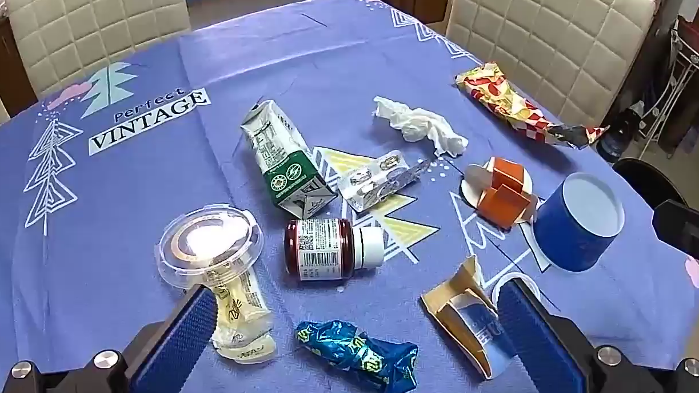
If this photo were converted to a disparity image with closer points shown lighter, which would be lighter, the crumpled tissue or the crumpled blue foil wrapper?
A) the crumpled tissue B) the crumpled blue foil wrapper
B
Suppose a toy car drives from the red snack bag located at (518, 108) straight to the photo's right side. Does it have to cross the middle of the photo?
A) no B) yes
A
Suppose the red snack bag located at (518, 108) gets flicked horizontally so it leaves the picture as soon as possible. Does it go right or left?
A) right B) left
A
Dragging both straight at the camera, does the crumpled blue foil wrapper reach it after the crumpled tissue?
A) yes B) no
B
